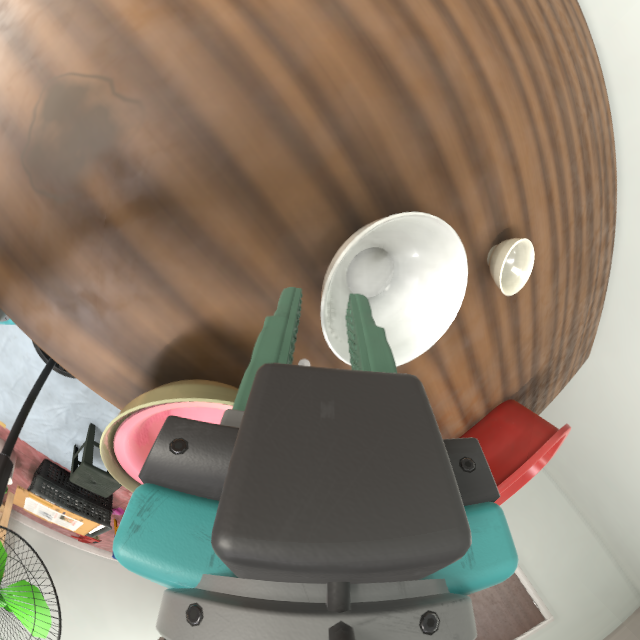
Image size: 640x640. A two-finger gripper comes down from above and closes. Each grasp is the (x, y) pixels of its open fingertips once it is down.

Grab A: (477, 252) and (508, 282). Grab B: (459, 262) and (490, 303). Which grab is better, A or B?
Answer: A

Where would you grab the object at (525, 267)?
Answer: [[485, 293], [513, 223]]

